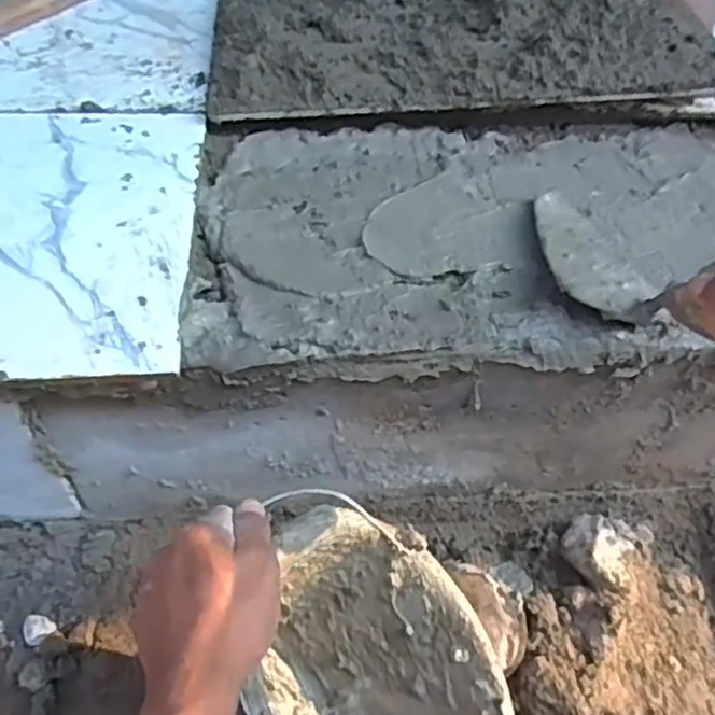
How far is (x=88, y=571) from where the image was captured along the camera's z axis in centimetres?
65.4

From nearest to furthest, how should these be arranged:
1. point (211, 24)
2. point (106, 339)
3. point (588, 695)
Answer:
1. point (106, 339)
2. point (588, 695)
3. point (211, 24)

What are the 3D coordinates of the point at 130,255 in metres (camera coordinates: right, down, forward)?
(-0.168, -0.075, 0.557)

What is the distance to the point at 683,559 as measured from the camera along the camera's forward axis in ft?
2.185

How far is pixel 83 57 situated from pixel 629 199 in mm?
538

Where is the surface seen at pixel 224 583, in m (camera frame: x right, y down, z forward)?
(-0.065, 0.112, 0.363)

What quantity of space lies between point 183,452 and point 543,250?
12.73 inches

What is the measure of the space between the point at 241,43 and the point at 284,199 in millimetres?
195

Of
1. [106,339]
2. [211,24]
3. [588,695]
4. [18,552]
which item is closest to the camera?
[106,339]

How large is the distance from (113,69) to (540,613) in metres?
0.642

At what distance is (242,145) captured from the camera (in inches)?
26.31

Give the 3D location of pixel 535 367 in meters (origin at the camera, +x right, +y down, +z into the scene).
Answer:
(0.130, 0.008, 0.521)

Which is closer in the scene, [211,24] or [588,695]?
[588,695]

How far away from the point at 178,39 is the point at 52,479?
45.4cm

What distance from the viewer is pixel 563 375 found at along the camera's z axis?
0.534 meters

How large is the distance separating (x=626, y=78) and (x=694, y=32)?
125mm

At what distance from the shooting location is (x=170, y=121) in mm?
669

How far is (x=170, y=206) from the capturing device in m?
0.593

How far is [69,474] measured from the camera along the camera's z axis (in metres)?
0.598

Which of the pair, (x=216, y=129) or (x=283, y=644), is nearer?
(x=283, y=644)

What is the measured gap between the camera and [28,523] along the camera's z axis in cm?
65.3

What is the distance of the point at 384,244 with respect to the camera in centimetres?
58.1

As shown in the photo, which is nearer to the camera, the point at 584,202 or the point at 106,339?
the point at 106,339
